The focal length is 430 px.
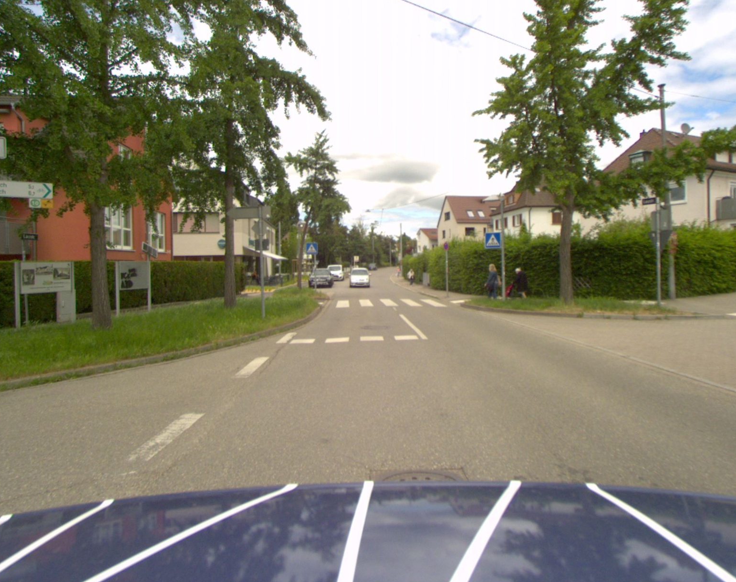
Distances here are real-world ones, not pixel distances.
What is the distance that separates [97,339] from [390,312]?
9.39m

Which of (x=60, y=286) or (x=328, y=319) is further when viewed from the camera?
(x=328, y=319)

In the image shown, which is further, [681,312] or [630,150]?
[630,150]

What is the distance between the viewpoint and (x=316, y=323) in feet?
43.9

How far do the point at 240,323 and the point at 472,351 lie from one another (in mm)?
6172

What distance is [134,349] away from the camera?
8.37 metres

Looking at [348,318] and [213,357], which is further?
[348,318]

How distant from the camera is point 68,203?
7.57 m

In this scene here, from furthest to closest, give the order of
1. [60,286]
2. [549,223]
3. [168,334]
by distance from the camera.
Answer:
[549,223], [60,286], [168,334]

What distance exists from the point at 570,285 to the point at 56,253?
18864 mm

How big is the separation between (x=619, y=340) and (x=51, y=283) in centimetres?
1359

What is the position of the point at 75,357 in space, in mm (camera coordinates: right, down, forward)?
(-4886, 1091, 7349)

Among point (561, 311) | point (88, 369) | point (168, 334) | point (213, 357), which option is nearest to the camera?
point (88, 369)

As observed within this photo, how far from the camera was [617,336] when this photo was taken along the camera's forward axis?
1030 centimetres

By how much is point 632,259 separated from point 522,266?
429 cm

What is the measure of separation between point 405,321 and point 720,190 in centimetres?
2710

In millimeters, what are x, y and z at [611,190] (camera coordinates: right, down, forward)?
(7898, -3267, 13859)

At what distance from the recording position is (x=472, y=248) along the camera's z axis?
75.1 feet

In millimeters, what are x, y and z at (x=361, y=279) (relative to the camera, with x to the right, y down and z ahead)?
(-502, -975, 35136)

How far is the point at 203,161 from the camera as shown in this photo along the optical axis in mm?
14979

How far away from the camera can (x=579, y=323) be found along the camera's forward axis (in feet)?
41.5

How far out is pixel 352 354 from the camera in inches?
340

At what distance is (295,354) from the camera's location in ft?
28.5
